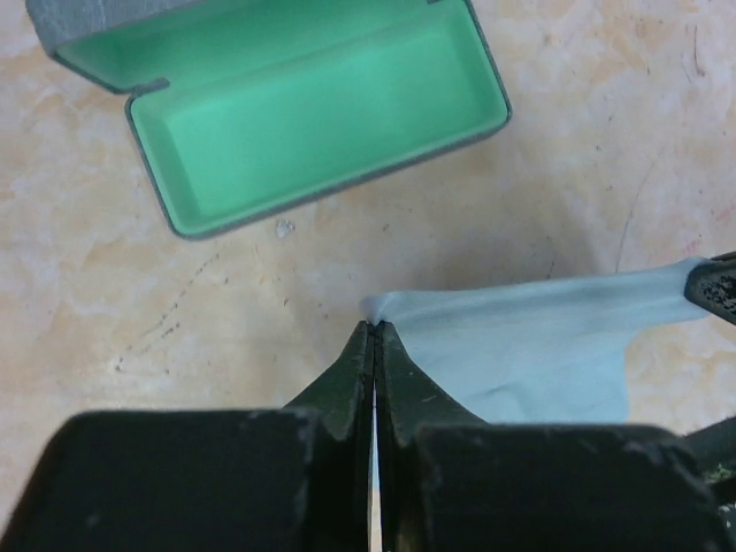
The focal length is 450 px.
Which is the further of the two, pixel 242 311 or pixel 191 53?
pixel 242 311

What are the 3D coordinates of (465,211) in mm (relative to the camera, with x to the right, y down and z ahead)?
(45, -32, 220)

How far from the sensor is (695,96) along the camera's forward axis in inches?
9.26

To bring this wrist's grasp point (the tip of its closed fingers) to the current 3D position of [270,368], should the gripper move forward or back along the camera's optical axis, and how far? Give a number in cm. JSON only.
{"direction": "forward", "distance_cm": 5.9}

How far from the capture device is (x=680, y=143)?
0.768 feet

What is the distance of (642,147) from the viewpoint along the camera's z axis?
23.1cm

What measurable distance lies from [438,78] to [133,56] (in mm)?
132

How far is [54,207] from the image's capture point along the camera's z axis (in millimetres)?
198

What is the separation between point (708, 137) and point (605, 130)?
5.9 cm

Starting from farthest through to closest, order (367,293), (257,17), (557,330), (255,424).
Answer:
(367,293)
(557,330)
(257,17)
(255,424)

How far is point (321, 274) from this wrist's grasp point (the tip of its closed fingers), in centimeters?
7.0

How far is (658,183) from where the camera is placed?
232mm

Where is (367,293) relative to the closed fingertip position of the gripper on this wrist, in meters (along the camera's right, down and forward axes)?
(-0.004, -0.011, 0.065)

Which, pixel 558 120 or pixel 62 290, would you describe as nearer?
pixel 62 290

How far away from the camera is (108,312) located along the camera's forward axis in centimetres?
20.0

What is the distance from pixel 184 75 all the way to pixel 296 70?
50 mm

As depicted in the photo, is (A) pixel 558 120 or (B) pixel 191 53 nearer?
(B) pixel 191 53

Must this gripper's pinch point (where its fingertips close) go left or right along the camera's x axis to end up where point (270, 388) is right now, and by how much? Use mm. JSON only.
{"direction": "left", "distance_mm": 49}

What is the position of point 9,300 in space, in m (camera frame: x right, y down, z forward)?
(-0.160, 0.011, 0.195)

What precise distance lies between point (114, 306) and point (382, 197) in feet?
0.433

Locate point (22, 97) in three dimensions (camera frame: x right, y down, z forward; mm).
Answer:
(-156, -80, 197)

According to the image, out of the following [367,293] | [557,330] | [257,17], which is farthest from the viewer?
[367,293]

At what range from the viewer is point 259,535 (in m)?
0.029

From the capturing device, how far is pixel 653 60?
0.764 ft

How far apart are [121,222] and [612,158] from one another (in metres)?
0.241

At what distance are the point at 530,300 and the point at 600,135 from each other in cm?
11.6

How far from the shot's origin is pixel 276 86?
0.209m
